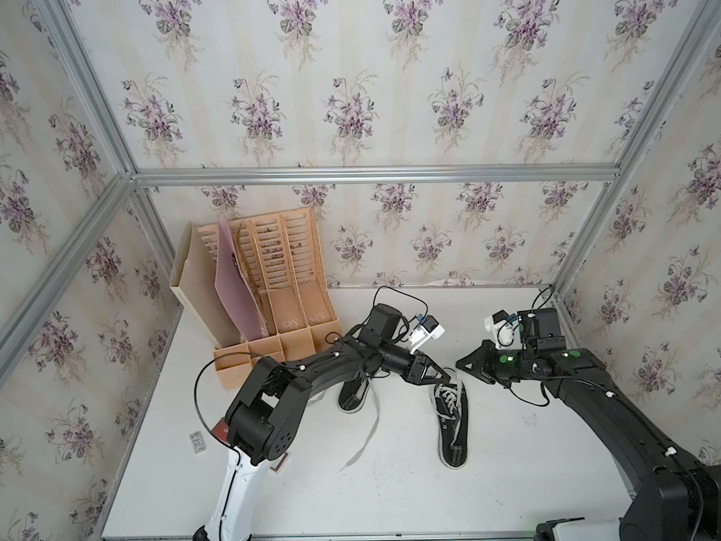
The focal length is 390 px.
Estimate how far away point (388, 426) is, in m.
0.934
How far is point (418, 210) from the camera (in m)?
1.076
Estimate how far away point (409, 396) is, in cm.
98.6
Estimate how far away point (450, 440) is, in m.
0.884
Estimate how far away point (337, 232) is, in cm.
112.9
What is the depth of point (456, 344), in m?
1.104
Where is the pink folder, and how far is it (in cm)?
(249, 323), 97.1 cm
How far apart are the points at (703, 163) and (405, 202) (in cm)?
62.6
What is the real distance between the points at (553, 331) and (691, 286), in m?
0.403
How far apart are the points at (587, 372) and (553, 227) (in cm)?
67.6
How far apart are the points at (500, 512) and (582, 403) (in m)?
0.391
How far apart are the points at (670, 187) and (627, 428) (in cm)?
65.3
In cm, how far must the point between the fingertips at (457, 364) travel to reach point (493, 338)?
11.3
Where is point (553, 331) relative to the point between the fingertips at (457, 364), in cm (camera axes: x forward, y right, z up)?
-18.2, 11.5, 7.3
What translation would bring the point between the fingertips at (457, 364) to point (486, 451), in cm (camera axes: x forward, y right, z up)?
6.4, 8.1, -20.6
